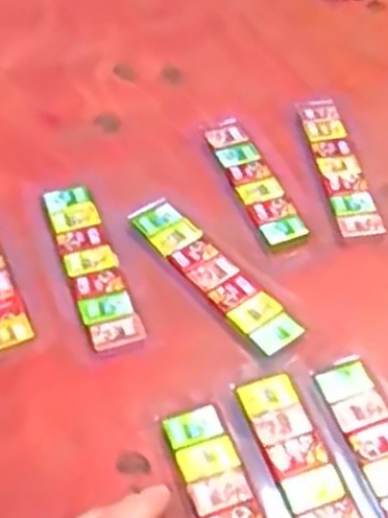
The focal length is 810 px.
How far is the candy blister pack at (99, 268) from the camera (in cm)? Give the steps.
Endpoints: (62, 188), (122, 346)
Actual span ~ 9.0 cm
Apparent span = sqrt((122 - 62)**2 + (346 - 188)**2) = 169 px
Depth = focal length * actual span / apparent span = 810 * 9.0 / 169 = 43.1 cm
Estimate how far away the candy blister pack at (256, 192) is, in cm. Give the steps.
Endpoints: (220, 123), (291, 245)
Actual span ~ 8.4 cm
Apparent span = sqrt((291 - 220)**2 + (245 - 123)**2) = 141 px
Depth = focal length * actual span / apparent span = 810 * 8.4 / 141 = 48.3 cm
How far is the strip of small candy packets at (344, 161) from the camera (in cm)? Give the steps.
Endpoints: (314, 100), (365, 237)
Actual span ~ 9.0 cm
Apparent span = sqrt((365 - 314)**2 + (237 - 100)**2) = 146 px
Depth = focal length * actual span / apparent span = 810 * 9.0 / 146 = 49.9 cm
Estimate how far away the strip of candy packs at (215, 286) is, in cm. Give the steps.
Endpoints: (145, 205), (289, 346)
Actual span ~ 10.7 cm
Apparent span = sqrt((289 - 145)**2 + (346 - 205)**2) = 202 px
Depth = focal length * actual span / apparent span = 810 * 10.7 / 202 = 42.9 cm
